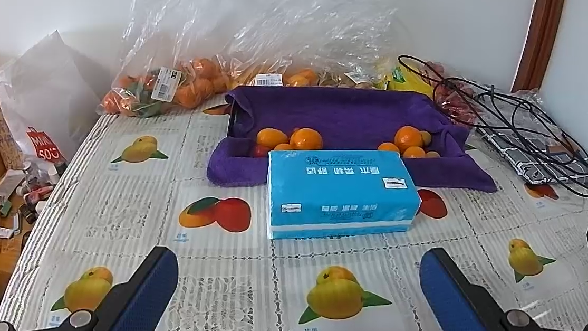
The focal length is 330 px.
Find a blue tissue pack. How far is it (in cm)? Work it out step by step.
Pixel: (320, 191)
Edges: (267, 194), (417, 193)
Size in pixels = √((417 - 267)² + (194 - 193)²) = 150 px
Actual size ≈ 15.5 cm
Distance = focal length · actual size / size in pixels = 330 · 15.5 / 150 = 34.1 cm
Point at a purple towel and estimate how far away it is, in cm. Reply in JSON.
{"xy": [349, 117], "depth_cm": 54.5}
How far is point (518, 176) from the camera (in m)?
0.449
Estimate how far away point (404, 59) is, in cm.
65.6
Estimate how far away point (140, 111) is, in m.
0.506
